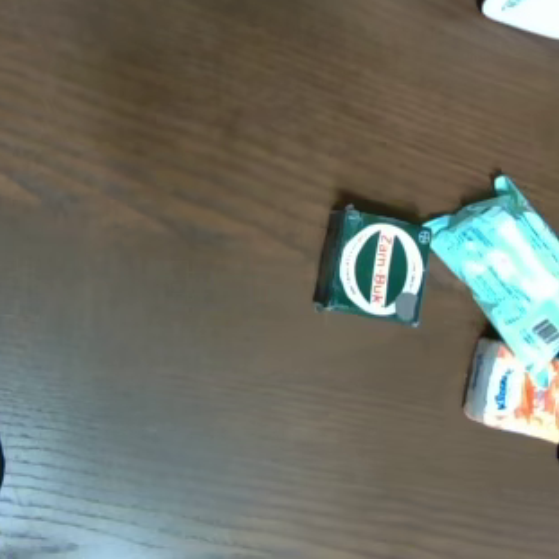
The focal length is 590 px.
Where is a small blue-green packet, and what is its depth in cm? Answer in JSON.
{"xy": [541, 299], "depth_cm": 37.4}
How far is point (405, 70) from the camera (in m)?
0.398
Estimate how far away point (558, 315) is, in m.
0.373
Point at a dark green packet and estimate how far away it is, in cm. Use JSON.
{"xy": [372, 268], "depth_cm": 35.8}
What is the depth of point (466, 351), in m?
0.402
